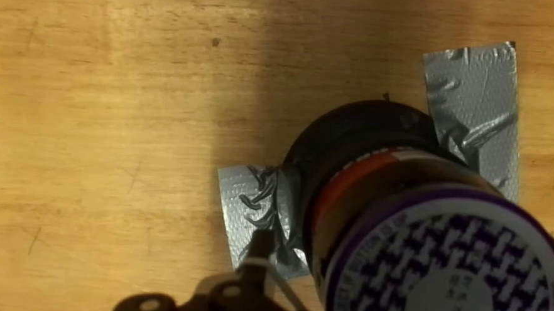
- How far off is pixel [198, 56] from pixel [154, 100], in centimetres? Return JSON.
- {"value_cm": 3.3}
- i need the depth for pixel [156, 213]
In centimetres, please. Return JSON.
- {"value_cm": 25.9}
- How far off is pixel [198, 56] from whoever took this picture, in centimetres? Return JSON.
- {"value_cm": 24.4}
